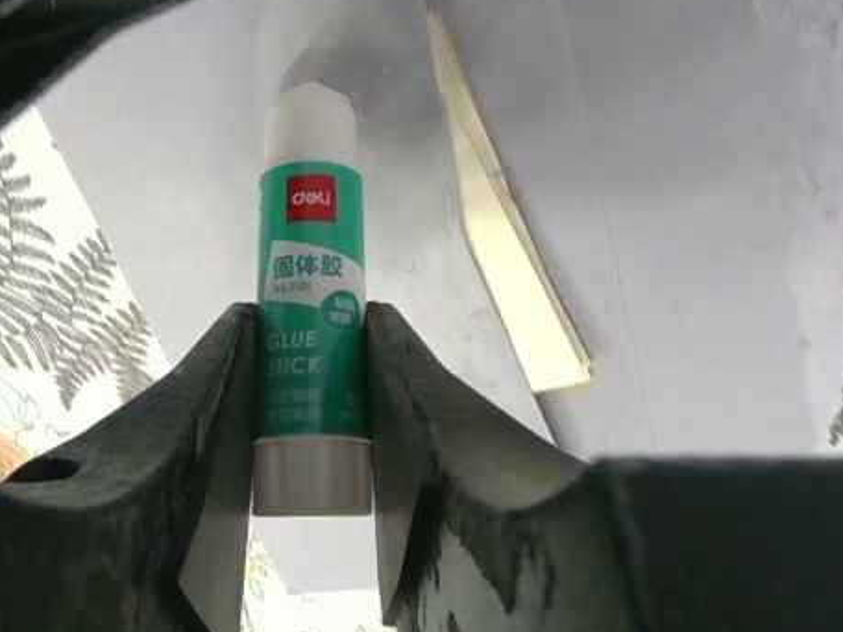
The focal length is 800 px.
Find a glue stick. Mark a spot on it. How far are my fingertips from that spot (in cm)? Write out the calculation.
Where the fingertips would meet: at (312, 318), depth ≈ 14.9 cm
Glue stick: at (311, 424), depth ≈ 12.4 cm
Forward = object depth - fingertip depth = 12.4 - 14.9 = -2.5 cm
Right of the fingertips ≈ 0.0 cm
Down from the fingertips ≈ 1.3 cm
Straight-line distance = √(forward² + right² + down²) = √((-2.5)² + 0.0² + 1.3²) = 2.8 cm
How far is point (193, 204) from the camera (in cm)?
18.1
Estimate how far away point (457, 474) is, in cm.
7.0
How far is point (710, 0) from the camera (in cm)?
14.1
